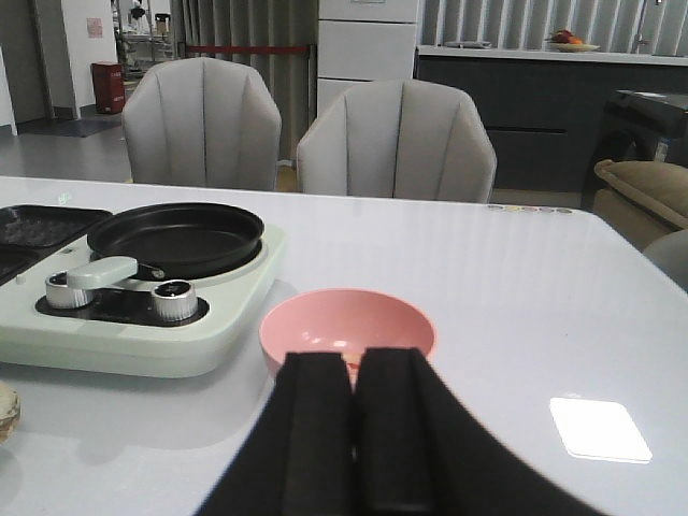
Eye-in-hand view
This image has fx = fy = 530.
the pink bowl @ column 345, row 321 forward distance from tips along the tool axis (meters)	0.293
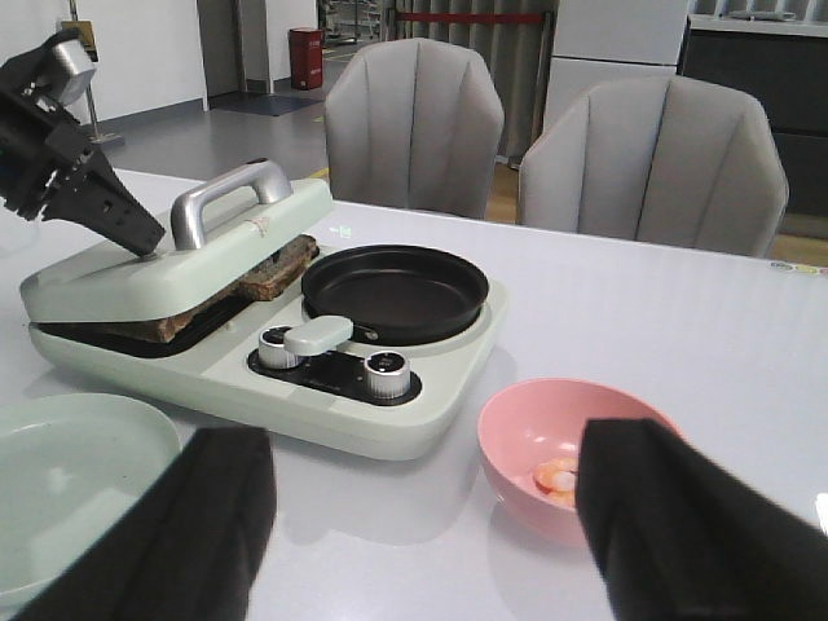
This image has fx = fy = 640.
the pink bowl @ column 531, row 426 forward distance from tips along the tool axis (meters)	0.288
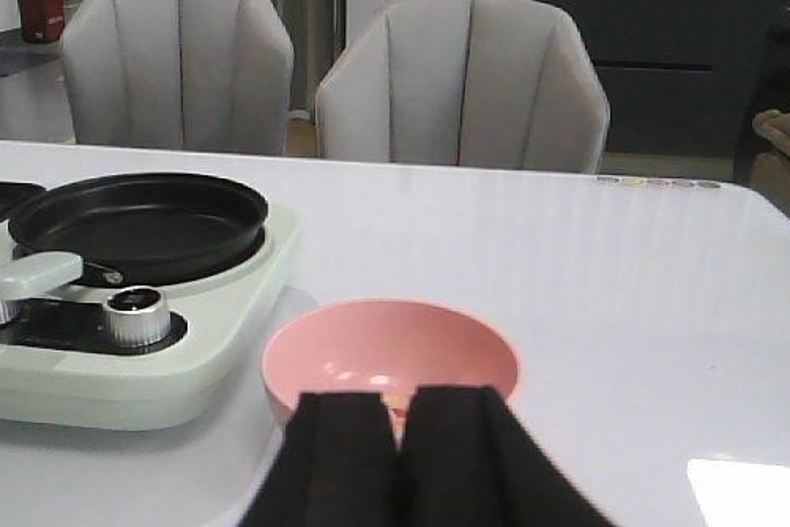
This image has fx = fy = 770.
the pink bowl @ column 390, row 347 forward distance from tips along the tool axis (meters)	0.293
